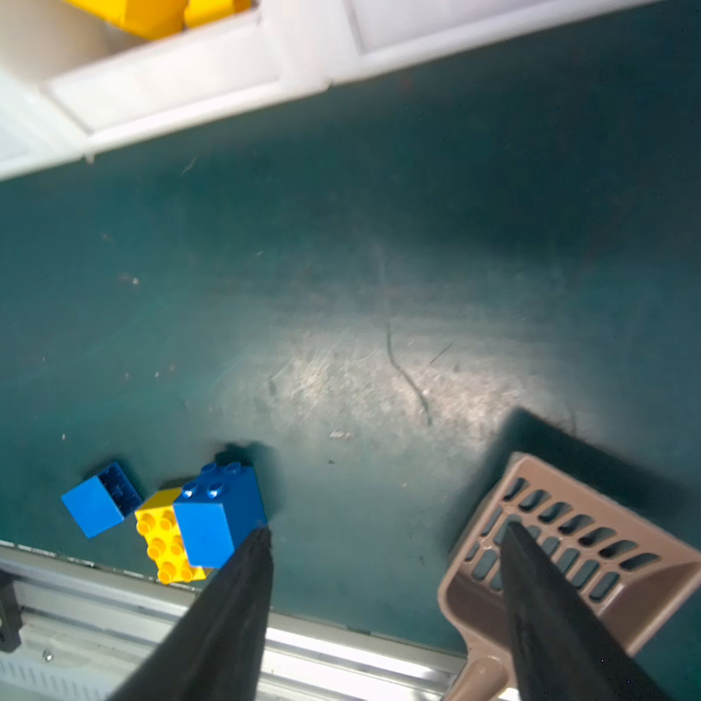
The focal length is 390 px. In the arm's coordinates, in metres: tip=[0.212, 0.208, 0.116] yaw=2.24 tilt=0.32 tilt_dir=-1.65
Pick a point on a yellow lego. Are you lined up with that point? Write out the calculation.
Yellow lego: at (159, 529)
Spot straight below the gripper: (423, 380)
Error right in the image ~ -0.151 m
Error up in the image ~ -0.095 m
Image right, in the arm's axes = (cos(yaw), sin(yaw)) = (cos(2.24), sin(2.24)) = (-0.620, 0.784)
Image up, in the arm's axes = (-sin(yaw), cos(yaw)) = (-0.784, -0.620)
Move = error right * image right + error up * image up = -0.151 * (-0.620, 0.784) + (-0.095) * (-0.784, -0.620) = (0.168, -0.059) m
New position = tip + move = (0.212, 0.208) + (0.168, -0.059) = (0.380, 0.149) m
Length of the move = sqrt(0.168**2 + (-0.059)**2) = 0.178 m
Lined up (within 0.02 m)? 0.178 >= 0.02, so no
